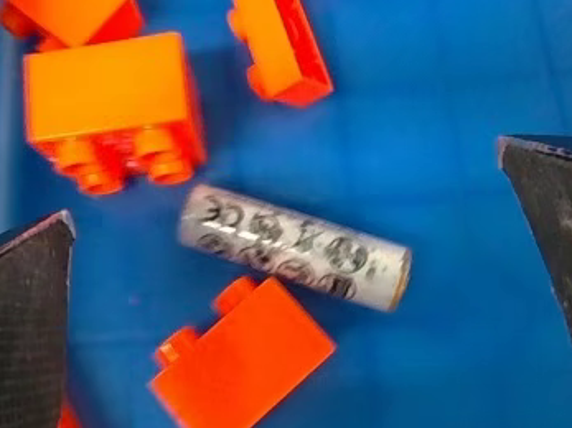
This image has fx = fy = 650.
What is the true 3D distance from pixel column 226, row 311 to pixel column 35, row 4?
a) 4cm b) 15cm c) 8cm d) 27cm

c

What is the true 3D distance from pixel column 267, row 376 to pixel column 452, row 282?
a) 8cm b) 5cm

b

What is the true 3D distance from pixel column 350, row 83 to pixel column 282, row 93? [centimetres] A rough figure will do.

2cm

